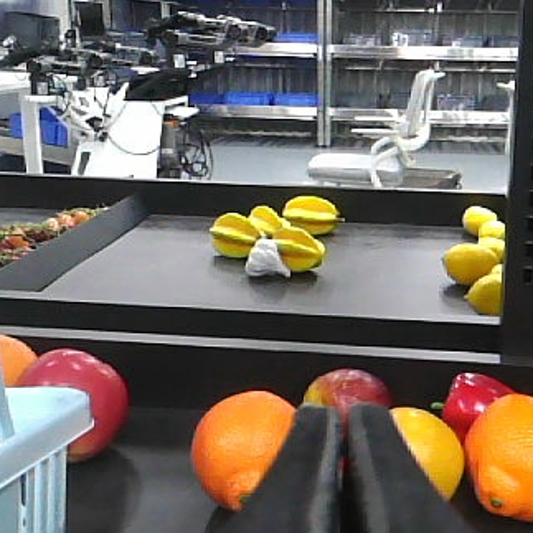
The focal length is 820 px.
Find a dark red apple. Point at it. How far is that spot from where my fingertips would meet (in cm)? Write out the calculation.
Where the fingertips would meet: pixel (346, 463), depth: about 12.0 cm
Dark red apple: pixel (342, 386), depth: about 70.3 cm
Forward = object depth - fingertip depth = 70.3 - 12.0 = 58.3 cm
Right of the fingertips: about -0.3 cm
Down from the fingertips: about 8.1 cm
Distance = sqrt(forward^2 + right^2 + down^2) = sqrt(58.3^2 + (-0.3)^2 + 8.1^2) = 58.9 cm
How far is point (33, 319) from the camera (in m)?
0.911
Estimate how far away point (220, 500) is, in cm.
60.8
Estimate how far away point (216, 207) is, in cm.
156.9
